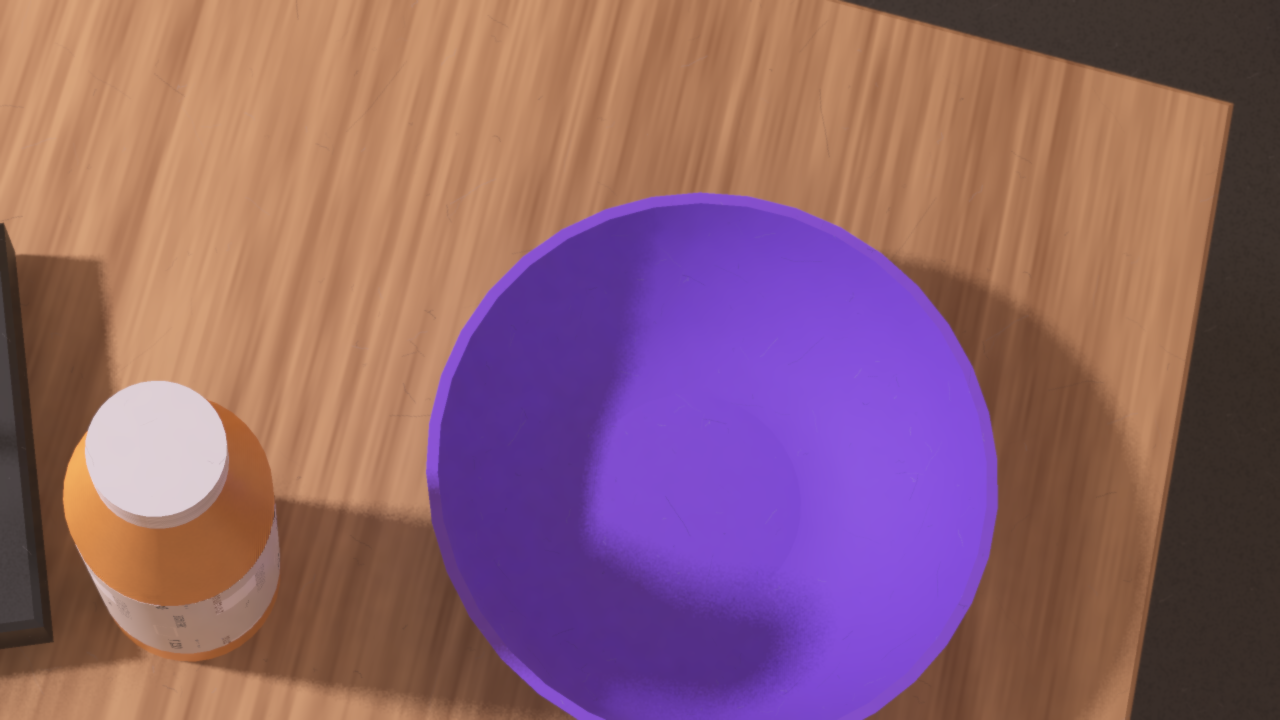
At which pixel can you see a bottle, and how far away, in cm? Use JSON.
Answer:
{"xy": [175, 521], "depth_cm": 54.1}

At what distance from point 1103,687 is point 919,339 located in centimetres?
11.3

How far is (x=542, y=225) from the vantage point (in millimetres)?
718

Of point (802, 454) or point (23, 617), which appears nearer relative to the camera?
point (23, 617)

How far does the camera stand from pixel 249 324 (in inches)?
27.57

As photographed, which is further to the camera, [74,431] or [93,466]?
[74,431]

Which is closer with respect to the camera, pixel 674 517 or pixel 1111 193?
pixel 674 517

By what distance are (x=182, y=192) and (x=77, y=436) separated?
0.08m

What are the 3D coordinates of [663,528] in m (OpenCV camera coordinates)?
(0.007, 0.047, 0.695)

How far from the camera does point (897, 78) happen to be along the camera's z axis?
744 mm

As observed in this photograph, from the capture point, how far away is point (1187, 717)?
5.409ft

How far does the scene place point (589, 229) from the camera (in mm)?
670

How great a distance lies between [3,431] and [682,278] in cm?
18.8

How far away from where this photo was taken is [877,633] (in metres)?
0.67

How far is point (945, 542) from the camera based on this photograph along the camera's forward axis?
675 mm

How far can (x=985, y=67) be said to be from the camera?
74.8 cm

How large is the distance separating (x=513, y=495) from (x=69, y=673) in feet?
0.42

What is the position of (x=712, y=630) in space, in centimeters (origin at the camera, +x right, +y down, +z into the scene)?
(2.0, 7.5, 68.9)
